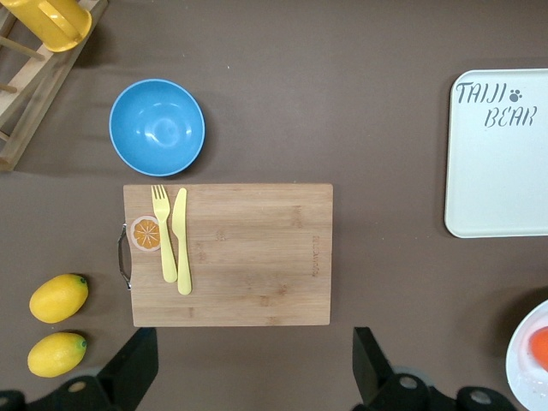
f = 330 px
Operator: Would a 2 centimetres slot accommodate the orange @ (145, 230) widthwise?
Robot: no
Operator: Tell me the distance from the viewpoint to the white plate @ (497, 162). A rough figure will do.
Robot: 53 centimetres
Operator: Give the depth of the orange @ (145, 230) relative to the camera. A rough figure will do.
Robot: 53 centimetres
